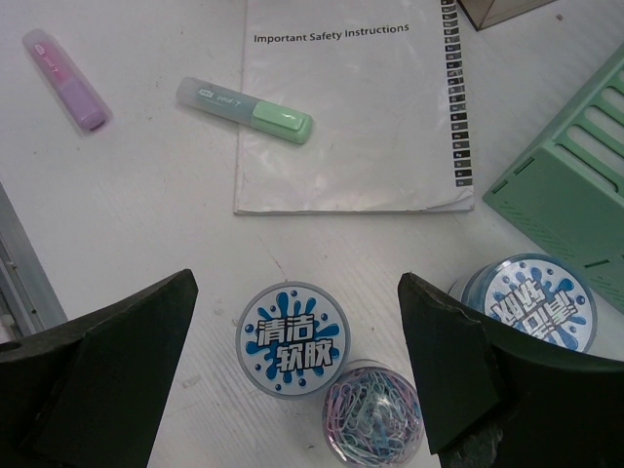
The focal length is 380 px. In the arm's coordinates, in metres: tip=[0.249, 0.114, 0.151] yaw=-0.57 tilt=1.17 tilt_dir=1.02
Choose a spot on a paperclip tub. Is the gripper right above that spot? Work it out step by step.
Paperclip tub: pixel (374, 409)
Going straight down, the gripper lands at: (304, 302)
Gap right in the picture ≈ 0.040 m
Gap up in the picture ≈ -0.059 m
Picture right, in the arm's axes = (cos(yaw), sin(yaw)) = (cos(-0.57), sin(-0.57)) = (0.842, -0.540)
Picture up, in the arm's axes = (-sin(yaw), cos(yaw)) = (0.540, 0.842)
Move = gap right · picture right + gap up · picture up = 0.040 · (0.842, -0.540) + (-0.059) · (0.540, 0.842) = (0.002, -0.071) m
Target = tip + move = (0.249, 0.114) + (0.002, -0.071) = (0.251, 0.043) m
Length of the move = √(0.002² + (-0.071)²) = 0.071 m
Lined up (within 0.02 m)? 0.071 ≥ 0.02, so no
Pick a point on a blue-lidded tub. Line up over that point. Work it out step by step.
Blue-lidded tub: pixel (292, 337)
Going straight down, the gripper lands at: (304, 302)
Gap right in the picture ≈ -0.006 m
Gap up in the picture ≈ -0.020 m
Picture right, in the arm's axes = (cos(yaw), sin(yaw)) = (cos(-0.57), sin(-0.57)) = (0.842, -0.540)
Picture up, in the arm's axes = (-sin(yaw), cos(yaw)) = (0.540, 0.842)
Move = gap right · picture right + gap up · picture up = -0.006 · (0.842, -0.540) + (-0.020) · (0.540, 0.842) = (-0.016, -0.014) m
Target = tip + move = (0.249, 0.114) + (-0.016, -0.014) = (0.233, 0.100) m
Length of the move = √((-0.016)² + (-0.014)²) = 0.021 m
Lined up before the move (within 0.02 m)? 0.021 ≥ 0.02, so no
